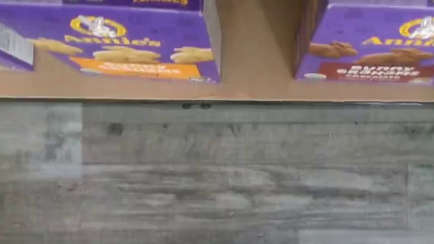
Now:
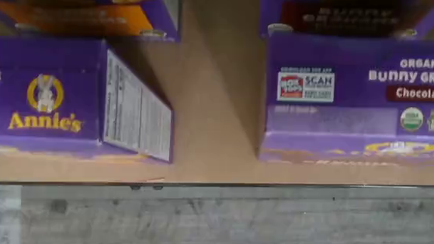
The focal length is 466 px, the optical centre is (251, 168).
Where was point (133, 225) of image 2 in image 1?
[180, 146]
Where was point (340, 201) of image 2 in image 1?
[361, 125]
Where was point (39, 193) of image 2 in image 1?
[98, 117]
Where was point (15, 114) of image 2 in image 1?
out of view
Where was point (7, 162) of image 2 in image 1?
[79, 81]
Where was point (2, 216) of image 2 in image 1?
[66, 138]
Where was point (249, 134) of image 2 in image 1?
[286, 58]
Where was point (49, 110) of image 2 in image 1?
out of view
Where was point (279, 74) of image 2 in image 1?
out of view
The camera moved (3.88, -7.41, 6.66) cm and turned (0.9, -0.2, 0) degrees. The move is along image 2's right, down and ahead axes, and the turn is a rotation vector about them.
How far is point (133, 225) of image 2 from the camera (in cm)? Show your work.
In image 1: (180, 146)
Lens distortion: small
Without the rotation = (180, 146) rotated by (-0.9, 0.2, 0) degrees = (182, 153)
Shift in y = 153 − 225 = -72 px
Pixels from centre = 153 − 168 = -15 px
Depth = (focal length × move down − pixels from centre × move ahead) / shift = (466 × (-7.41) − (-15) × 6.66) / (-72) = (-3453.06 − (-99.9)) / (-72) = -3353.16 / (-72) = 46.6 cm
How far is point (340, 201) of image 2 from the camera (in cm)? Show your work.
In image 1: (361, 125)
Lens distortion: small
Without the rotation = (361, 125) rotated by (-0.9, 0.2, 0) degrees = (363, 132)
Shift in y = 132 − 201 = -69 px
Pixels from centre = 132 − 168 = -36 px
Depth = (focal length × move down − pixels from centre × move ahead) / shift = (466 × (-7.41) − (-36) × 6.66) / (-69) = (-3453.06 − (-239.76)) / (-69) = -3213.3 / (-69) = 46.6 cm
